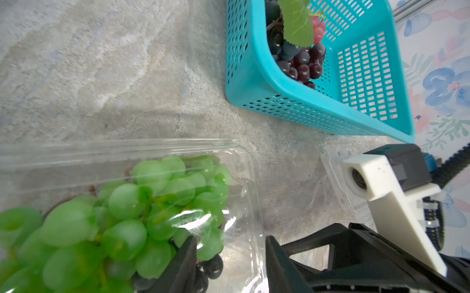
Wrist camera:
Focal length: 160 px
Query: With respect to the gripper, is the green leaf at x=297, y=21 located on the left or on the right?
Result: Right.
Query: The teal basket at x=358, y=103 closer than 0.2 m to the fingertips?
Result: No.
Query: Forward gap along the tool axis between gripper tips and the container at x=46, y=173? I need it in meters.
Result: Approx. 0.039 m.
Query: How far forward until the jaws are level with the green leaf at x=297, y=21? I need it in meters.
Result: Approx. 0.108 m.
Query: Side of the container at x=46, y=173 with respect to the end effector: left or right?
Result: Left.
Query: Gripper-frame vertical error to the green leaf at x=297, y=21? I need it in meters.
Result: 0.116 m up.
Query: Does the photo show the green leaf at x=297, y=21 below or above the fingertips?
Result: Above.
